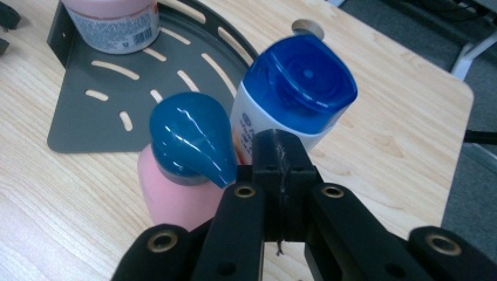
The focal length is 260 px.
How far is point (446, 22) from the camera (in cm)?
174.9
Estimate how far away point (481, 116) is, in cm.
140.8
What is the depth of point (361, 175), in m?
0.279
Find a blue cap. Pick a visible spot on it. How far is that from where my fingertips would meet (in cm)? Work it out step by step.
Where the fingertips would meet: at (268, 155), depth ≈ 11.2 cm
Blue cap: at (300, 82), depth ≈ 10.3 cm
Forward = object depth − fingertip depth = 10.3 − 11.2 = -0.9 cm
Right of the fingertips ≈ 1.2 cm
Down from the fingertips ≈ -3.0 cm
Total distance = √(forward² + right² + down²) = √((-0.9)² + 1.2² + (-3.0)²) = 3.4 cm
